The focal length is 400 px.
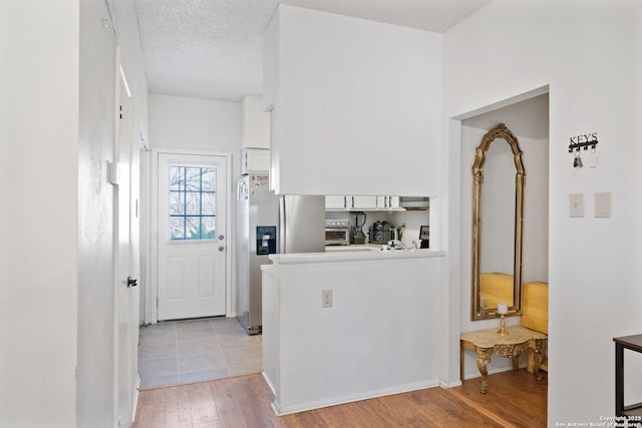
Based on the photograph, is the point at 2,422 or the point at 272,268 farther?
the point at 272,268

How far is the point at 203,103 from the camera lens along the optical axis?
5117mm

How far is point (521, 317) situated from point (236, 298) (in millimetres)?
3316

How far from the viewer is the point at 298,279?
2.73m

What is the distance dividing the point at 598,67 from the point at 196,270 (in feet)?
14.8

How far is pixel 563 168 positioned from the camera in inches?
86.0

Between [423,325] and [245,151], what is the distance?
2.94m

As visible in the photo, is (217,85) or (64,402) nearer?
(64,402)

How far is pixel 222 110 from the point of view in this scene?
5.21m

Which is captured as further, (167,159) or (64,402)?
(167,159)

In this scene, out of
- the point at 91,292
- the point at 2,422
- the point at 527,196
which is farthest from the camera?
the point at 527,196

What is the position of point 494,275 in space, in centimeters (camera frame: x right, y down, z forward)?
(142, 50, 330)

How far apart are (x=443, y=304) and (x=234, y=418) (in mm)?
1704

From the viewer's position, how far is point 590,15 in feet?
6.74

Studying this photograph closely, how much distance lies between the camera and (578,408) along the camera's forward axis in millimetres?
2102

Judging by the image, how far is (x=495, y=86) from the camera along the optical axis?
267 cm

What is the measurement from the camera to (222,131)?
5.21 meters

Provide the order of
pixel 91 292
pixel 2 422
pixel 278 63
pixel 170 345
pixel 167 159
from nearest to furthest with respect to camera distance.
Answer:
pixel 2 422 → pixel 91 292 → pixel 278 63 → pixel 170 345 → pixel 167 159

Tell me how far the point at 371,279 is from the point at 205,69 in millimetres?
2706

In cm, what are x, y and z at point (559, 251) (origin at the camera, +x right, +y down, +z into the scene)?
(130, 20, 221)

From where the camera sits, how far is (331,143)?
2.90 metres

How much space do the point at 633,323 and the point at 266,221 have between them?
11.1 feet

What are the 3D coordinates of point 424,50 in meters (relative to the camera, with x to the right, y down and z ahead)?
(0.81, -1.28, 3.15)
